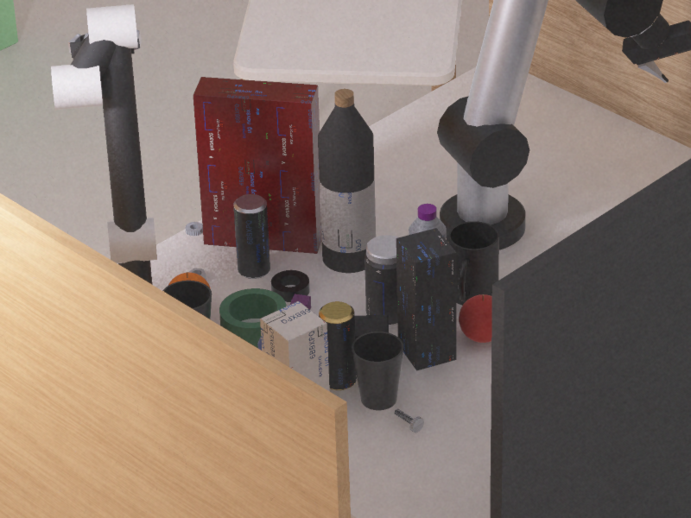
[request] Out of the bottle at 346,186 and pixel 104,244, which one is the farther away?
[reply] pixel 104,244
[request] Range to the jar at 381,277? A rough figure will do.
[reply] about 3.8m
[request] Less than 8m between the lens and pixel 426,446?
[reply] yep
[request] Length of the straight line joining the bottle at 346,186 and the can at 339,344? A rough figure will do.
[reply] about 0.3m
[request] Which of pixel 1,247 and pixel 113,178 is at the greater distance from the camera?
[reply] pixel 113,178
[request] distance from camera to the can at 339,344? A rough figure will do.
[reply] about 3.6m
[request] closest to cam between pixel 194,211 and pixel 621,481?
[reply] pixel 621,481
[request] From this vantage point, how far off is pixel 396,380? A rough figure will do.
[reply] about 3.6m
